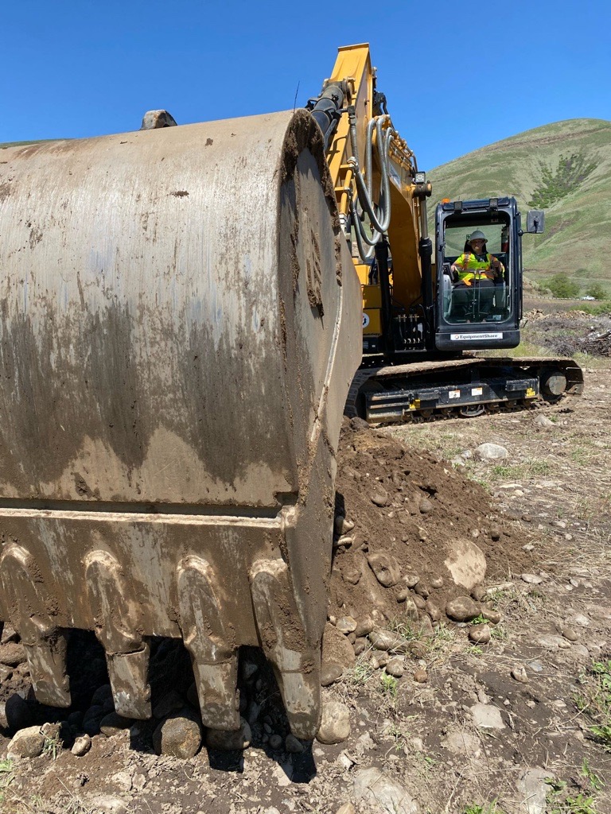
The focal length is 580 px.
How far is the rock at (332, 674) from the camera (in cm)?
254.3
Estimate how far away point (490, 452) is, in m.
5.930
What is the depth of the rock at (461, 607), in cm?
303.9
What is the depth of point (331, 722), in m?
2.262
